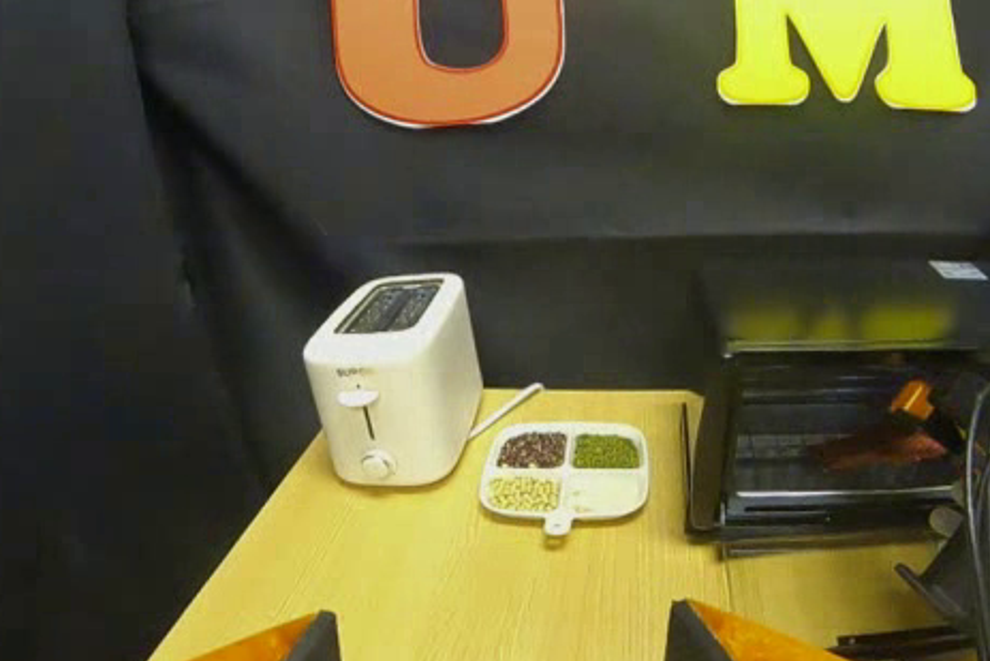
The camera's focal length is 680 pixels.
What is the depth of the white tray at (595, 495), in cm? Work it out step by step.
Real size ≈ 15.2 cm
Opposite edges: (480, 479), (648, 479)
Size in the image = 648 − 480 = 168 px
Depth = focal length × real size / size in the image = 680 × 15.2 / 168 = 61.5 cm
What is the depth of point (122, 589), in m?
0.746
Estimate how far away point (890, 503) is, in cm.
47.7
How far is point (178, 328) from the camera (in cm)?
80.3
